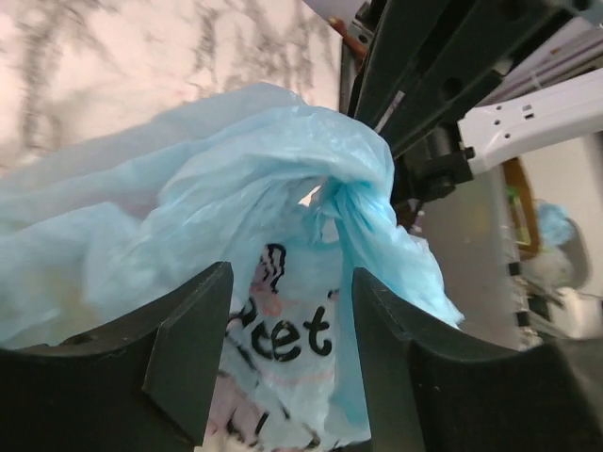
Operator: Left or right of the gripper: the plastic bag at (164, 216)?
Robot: Looks like left.
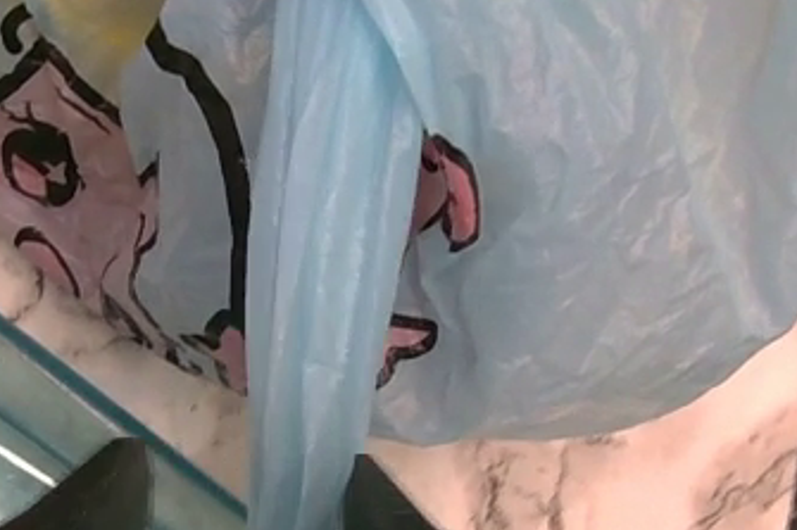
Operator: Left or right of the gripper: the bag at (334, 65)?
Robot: Looks like right.
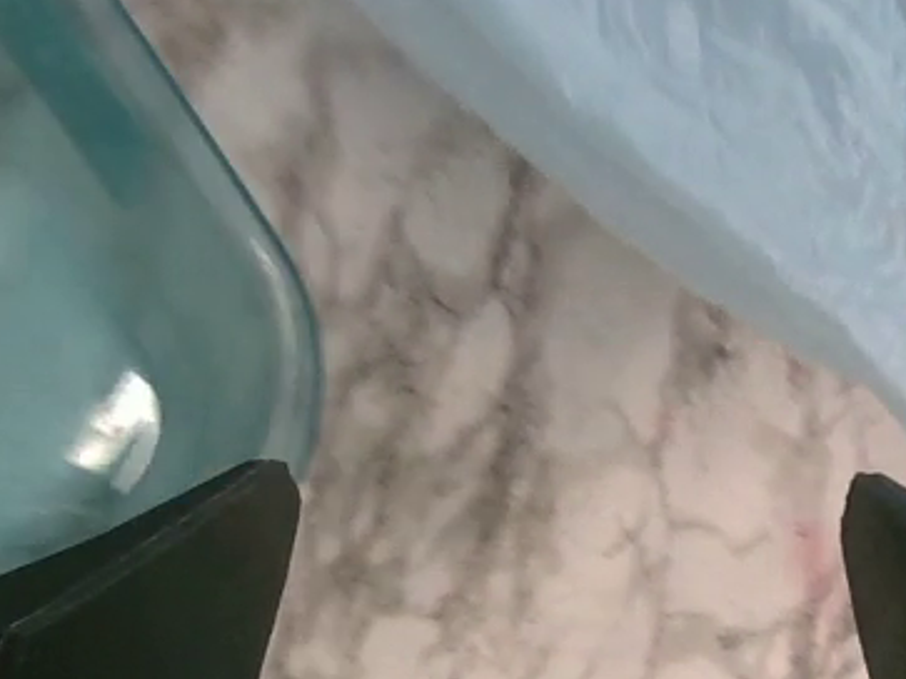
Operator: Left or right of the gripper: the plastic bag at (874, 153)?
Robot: Looks like right.
